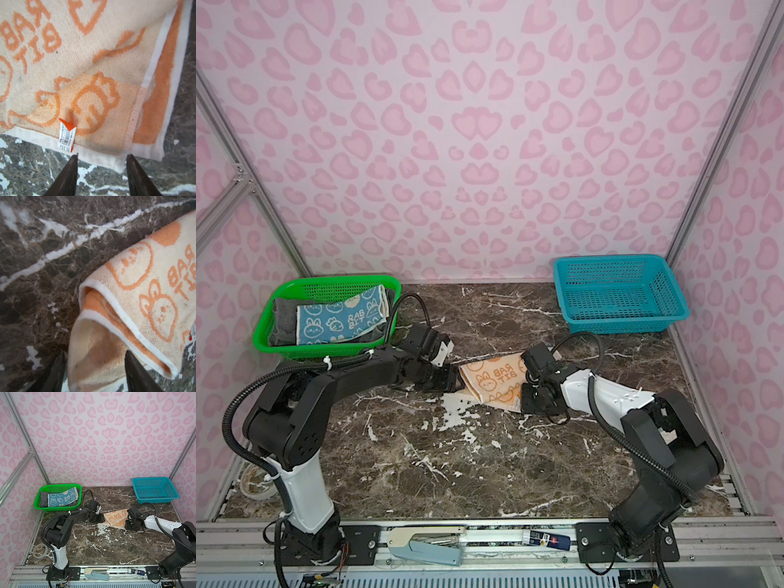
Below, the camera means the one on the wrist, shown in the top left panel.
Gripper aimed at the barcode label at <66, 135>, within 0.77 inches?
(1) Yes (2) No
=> 2
